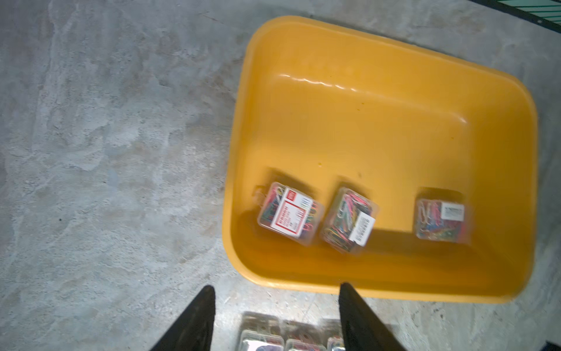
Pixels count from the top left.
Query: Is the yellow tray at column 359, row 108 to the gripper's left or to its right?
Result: Right.
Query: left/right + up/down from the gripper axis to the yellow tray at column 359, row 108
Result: 0.116 meters to the right and 0.046 meters up.
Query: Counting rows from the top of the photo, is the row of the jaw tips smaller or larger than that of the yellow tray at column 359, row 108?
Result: Larger.
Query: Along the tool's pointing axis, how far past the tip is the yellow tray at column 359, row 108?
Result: 0.225 meters.
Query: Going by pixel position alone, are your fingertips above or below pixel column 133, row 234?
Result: Below.
